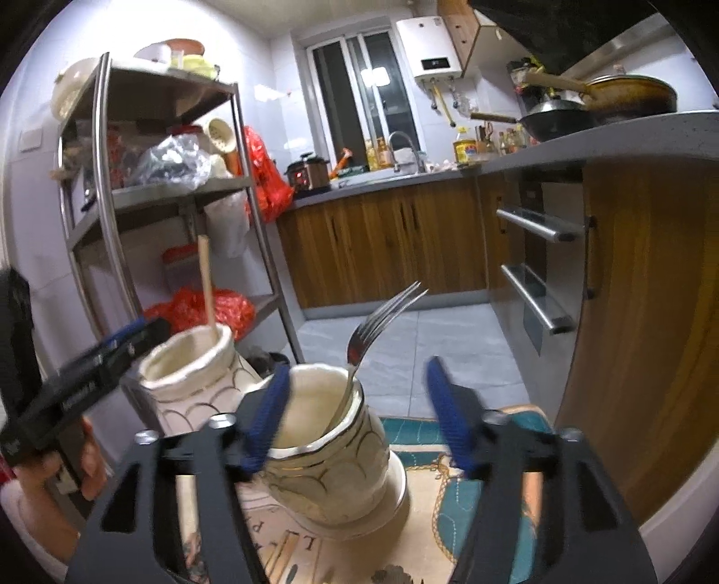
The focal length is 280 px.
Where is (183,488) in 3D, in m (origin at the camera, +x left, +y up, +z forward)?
(0.187, -0.202, 0.195)

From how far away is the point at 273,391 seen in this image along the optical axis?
0.093m

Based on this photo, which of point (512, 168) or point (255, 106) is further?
point (255, 106)

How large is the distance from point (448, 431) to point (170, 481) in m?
0.091

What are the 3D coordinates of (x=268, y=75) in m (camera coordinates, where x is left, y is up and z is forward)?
(0.692, 1.668, 1.507)

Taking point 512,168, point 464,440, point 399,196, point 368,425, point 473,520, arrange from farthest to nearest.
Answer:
point 399,196, point 512,168, point 368,425, point 464,440, point 473,520

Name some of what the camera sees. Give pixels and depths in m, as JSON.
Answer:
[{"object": "fork", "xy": [378, 324], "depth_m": 0.153}]

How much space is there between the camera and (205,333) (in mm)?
188

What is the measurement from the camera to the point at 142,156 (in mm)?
462

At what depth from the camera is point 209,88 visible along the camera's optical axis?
0.600m

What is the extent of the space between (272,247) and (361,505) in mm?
1591

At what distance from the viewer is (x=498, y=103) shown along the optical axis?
1283mm

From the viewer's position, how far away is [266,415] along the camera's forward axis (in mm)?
80

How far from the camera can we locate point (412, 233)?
4.817 ft

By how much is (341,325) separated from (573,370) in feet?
4.444

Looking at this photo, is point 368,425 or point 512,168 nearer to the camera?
point 368,425

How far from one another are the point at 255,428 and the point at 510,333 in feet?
3.936

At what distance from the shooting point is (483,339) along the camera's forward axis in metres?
1.213
